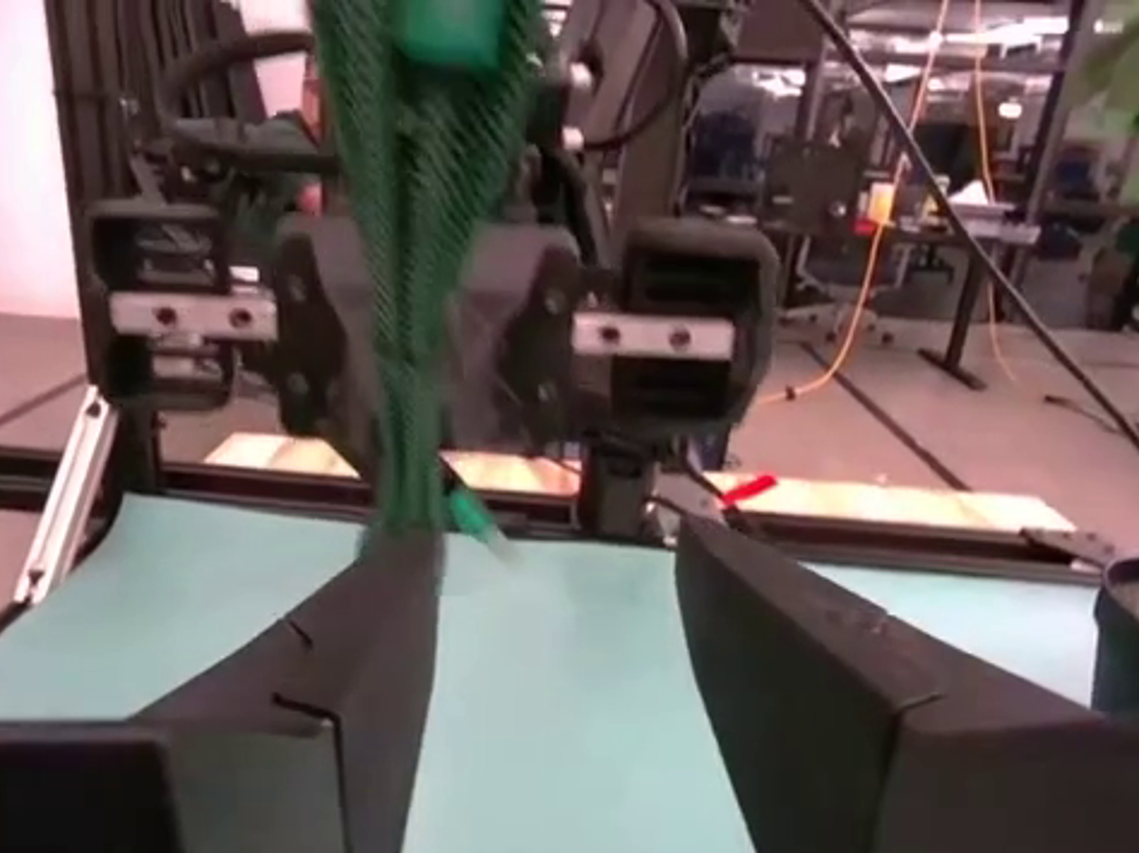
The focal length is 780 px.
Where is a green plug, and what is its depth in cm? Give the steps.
Pixel: (455, 37)
Opposite edges: (397, 36), (501, 36)
Span in the image = 501 − 397 = 104 px
Physical span ≈ 1.2 cm
Depth = focal length × physical span / span in the image = 780 × 1.2 / 104 = 9.0 cm
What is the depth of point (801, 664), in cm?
7.3
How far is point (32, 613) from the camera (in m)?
0.46
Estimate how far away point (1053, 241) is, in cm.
451.2
